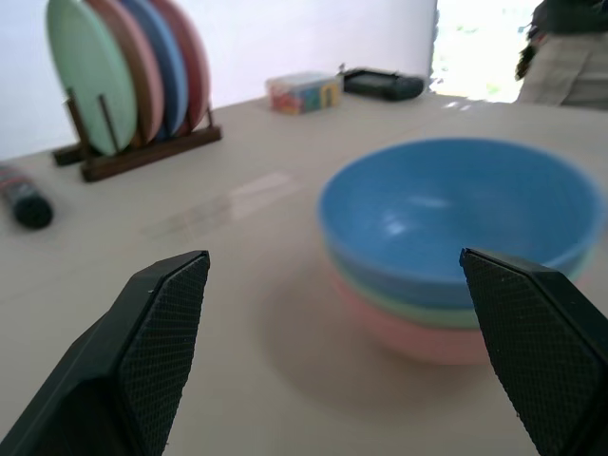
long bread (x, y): Long bread not visible
